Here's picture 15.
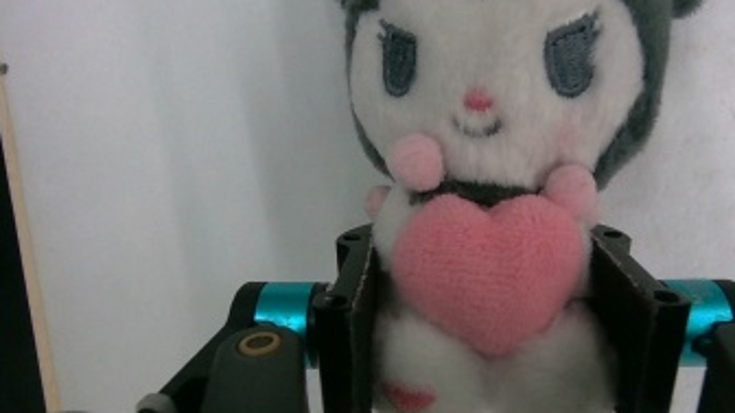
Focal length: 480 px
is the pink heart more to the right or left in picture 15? right
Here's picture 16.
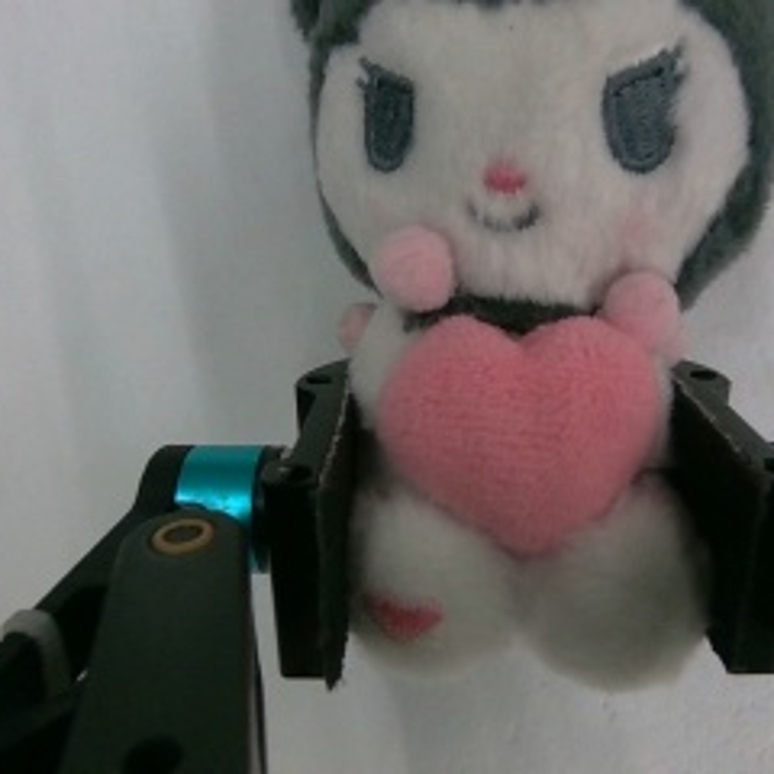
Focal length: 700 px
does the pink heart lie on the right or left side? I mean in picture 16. right
